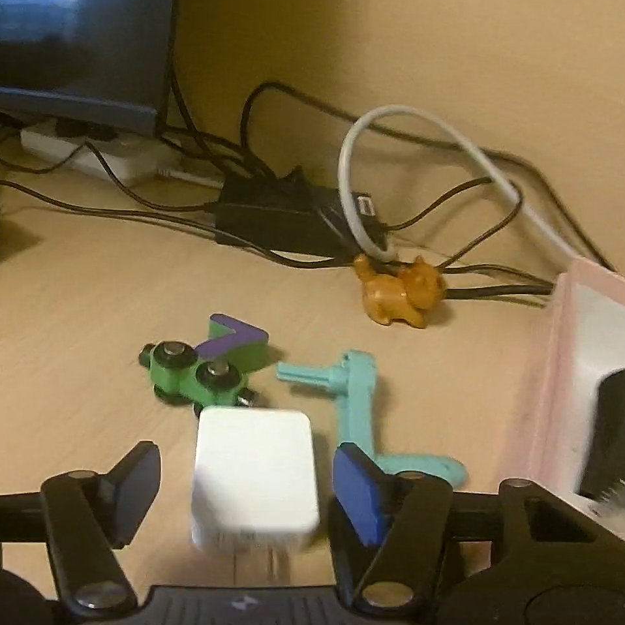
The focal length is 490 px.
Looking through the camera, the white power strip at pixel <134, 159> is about 0.401 metres away.
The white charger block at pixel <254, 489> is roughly 0.045 metres across.
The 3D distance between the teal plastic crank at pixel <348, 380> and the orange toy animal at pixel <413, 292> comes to 0.086 metres.
